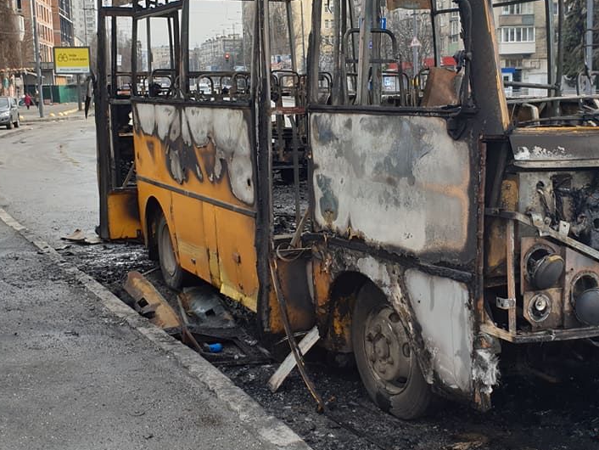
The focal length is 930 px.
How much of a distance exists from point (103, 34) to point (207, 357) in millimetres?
4462

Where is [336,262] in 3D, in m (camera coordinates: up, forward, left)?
(-0.21, 5.31, -0.21)

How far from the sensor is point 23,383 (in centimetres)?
570

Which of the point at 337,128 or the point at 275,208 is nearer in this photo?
the point at 337,128

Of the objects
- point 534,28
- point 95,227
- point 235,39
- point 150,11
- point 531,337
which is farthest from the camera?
point 95,227

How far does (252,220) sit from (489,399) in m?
2.49

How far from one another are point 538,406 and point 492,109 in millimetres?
2022

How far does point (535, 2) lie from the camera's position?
584 centimetres

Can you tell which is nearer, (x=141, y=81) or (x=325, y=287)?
(x=325, y=287)

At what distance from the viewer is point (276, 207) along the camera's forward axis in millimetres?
6651

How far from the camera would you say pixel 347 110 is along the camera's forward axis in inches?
197

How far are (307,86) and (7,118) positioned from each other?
41.5 m

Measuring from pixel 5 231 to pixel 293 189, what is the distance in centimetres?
646

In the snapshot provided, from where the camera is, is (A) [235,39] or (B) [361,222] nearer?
(B) [361,222]

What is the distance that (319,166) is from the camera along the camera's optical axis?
17.8ft

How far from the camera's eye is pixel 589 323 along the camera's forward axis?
3935 mm

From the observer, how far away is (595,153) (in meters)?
3.96

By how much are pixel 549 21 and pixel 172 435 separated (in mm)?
3410

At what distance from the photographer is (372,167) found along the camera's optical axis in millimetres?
4811

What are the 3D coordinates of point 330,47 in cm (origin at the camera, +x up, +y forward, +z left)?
(102, 539, -18)

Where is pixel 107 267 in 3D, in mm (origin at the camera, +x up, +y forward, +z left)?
(-457, 10070, 2042)

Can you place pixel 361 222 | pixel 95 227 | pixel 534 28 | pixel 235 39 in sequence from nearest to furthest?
1. pixel 361 222
2. pixel 534 28
3. pixel 235 39
4. pixel 95 227

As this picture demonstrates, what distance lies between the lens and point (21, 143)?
33589 mm
